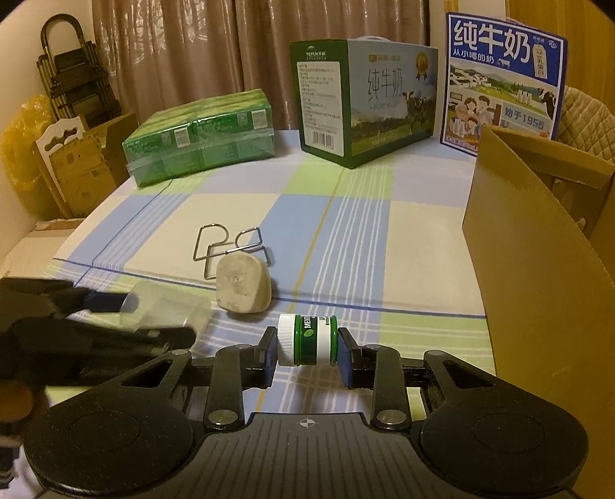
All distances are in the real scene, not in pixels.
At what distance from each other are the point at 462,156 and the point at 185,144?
50.1cm

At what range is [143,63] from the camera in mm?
1152

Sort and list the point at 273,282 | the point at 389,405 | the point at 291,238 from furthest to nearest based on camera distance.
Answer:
the point at 291,238, the point at 273,282, the point at 389,405

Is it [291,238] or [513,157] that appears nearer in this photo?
[513,157]

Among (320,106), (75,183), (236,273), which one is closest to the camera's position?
(236,273)

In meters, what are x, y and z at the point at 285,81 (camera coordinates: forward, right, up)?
(1.183, -0.107, 0.890)

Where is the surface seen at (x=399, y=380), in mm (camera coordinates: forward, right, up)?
(73, 26, -32)

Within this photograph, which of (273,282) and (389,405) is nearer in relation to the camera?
(389,405)

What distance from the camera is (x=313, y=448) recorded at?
0.158 ft

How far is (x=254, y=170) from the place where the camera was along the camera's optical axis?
450 millimetres

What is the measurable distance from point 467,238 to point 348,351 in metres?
0.249

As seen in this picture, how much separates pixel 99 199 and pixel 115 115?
915 mm

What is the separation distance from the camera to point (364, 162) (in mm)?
436

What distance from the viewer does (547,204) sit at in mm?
119

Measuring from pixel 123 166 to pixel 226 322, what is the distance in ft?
3.559

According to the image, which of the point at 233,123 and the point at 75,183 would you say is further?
the point at 75,183

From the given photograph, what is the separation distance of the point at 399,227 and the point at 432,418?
28.3 centimetres

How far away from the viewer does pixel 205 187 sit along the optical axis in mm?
422

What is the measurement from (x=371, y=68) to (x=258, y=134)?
0.698 feet

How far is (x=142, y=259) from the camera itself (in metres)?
0.309

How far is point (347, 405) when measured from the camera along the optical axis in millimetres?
177

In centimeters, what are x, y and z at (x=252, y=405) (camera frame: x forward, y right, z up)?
(18.2, -3.8, -9.8)

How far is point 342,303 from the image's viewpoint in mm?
244
